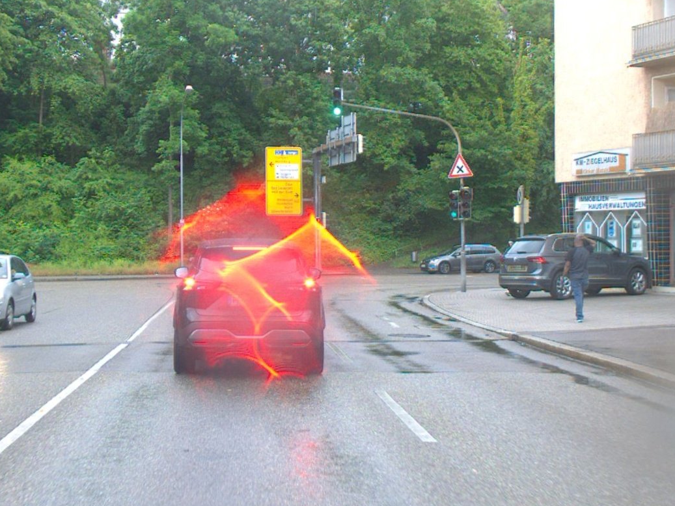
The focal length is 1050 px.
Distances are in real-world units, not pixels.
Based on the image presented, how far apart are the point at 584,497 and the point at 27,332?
584 inches

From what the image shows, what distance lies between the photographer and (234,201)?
63081 mm

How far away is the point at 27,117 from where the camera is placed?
67.8 m

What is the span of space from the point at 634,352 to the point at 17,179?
51.8 metres

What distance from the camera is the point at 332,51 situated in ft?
207

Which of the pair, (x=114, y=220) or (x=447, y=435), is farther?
(x=114, y=220)

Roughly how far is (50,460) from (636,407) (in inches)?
228

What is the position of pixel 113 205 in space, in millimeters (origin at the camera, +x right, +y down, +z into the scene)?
(-12830, -2599, 59499)

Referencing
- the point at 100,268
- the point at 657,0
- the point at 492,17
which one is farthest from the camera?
the point at 492,17

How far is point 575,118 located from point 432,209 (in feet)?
97.9

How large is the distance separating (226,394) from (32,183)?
50.8 metres

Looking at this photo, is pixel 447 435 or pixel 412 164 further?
pixel 412 164

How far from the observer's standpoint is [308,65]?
61.4 meters

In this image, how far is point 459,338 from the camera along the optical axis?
1847 centimetres

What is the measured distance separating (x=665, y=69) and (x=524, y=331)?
13.8 meters

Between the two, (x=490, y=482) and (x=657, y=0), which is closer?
(x=490, y=482)

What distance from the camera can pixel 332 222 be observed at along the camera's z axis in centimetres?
6401

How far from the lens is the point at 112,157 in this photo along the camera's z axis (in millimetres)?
62811

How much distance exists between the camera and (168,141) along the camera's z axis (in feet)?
194

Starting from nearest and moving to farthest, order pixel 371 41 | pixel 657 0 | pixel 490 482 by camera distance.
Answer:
pixel 490 482, pixel 657 0, pixel 371 41

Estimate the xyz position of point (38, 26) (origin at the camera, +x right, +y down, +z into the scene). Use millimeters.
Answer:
(-20128, -14522, 69329)

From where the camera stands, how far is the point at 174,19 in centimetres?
5806

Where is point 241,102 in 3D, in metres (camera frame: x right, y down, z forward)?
(-6.07, -9.12, 66.39)
